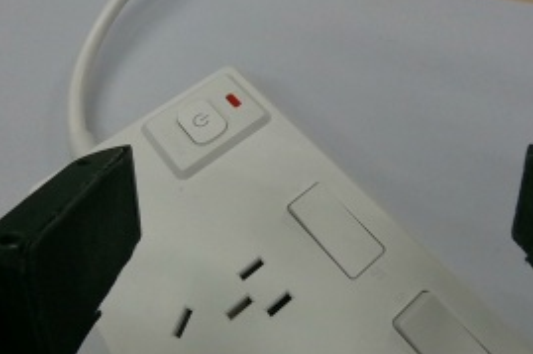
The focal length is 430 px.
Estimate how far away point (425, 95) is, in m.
0.184
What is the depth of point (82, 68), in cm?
18.4
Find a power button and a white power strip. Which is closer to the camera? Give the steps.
Power button: at (203, 123), depth ≈ 14.8 cm
White power strip: at (278, 279), depth ≈ 12.0 cm
Compare the depths: 12.0 < 14.8
Closer to the camera: white power strip
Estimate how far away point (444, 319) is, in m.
0.111
